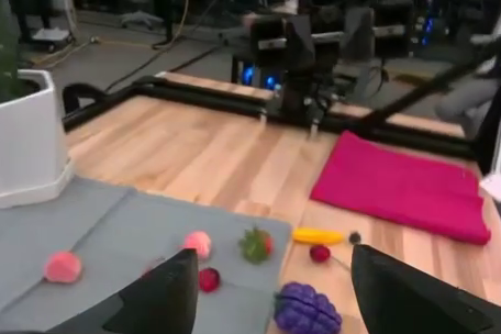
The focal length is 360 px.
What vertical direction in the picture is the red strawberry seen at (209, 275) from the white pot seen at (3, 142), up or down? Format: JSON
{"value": "down"}
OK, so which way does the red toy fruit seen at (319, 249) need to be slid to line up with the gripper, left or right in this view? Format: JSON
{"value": "left"}
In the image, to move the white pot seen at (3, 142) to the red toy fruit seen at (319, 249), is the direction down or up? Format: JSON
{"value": "down"}
